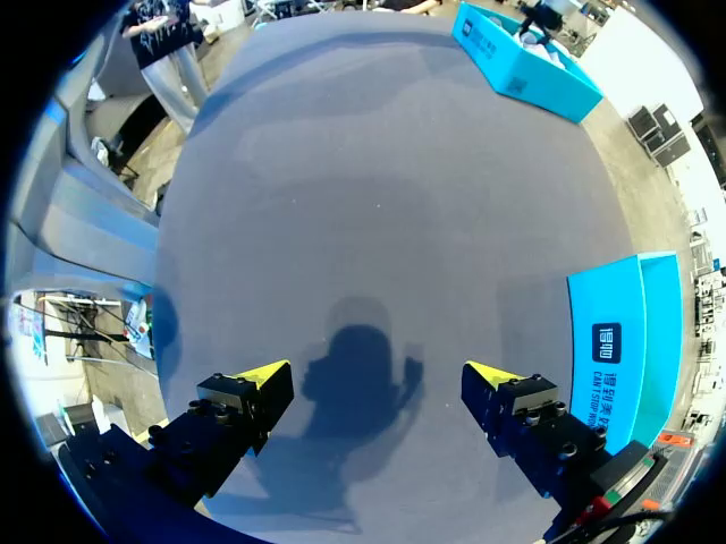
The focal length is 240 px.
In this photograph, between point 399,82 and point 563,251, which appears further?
point 399,82

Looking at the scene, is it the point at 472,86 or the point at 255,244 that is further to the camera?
the point at 472,86

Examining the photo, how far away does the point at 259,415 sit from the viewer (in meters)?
0.070

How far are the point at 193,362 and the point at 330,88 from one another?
0.488 meters

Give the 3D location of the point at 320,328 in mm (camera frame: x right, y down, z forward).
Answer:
(-65, 55, 257)

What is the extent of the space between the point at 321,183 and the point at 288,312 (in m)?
0.168

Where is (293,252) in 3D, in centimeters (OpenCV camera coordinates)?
(-10.1, -3.2, 26.9)

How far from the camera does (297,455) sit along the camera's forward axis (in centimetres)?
22.7

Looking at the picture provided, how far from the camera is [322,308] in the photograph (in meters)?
0.260

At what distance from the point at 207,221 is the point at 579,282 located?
0.571 meters

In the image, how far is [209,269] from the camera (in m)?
0.258

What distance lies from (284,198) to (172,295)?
0.216 m

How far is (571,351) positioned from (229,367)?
486 mm

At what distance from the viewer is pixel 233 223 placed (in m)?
0.270

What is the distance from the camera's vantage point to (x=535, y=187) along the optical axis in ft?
1.025

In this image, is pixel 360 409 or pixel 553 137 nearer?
pixel 360 409

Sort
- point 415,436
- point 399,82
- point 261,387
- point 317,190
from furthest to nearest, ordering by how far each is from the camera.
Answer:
point 399,82
point 317,190
point 415,436
point 261,387

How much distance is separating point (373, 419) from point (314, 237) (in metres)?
0.226

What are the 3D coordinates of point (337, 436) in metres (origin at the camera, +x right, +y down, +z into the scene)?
(-0.049, 0.188, 0.236)

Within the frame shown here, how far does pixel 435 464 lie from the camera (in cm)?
23.5

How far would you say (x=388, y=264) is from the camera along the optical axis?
274 mm

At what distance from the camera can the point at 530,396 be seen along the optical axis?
65mm

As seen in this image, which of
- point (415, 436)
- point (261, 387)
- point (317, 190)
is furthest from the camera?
point (317, 190)
